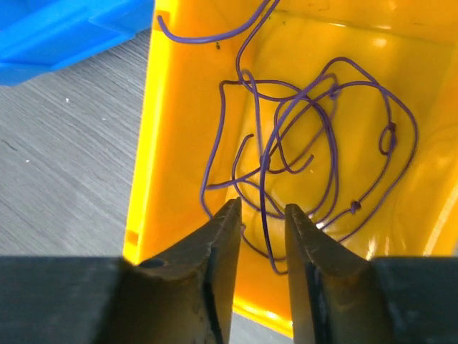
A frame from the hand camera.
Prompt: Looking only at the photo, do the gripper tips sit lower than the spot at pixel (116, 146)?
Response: yes

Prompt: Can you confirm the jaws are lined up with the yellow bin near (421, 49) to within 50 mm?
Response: no

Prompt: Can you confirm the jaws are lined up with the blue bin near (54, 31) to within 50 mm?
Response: no

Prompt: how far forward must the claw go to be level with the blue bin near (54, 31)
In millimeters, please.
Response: 72 mm

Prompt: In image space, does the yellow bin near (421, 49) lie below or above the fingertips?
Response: above

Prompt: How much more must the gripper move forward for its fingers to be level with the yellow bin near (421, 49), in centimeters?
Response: 6.0 cm

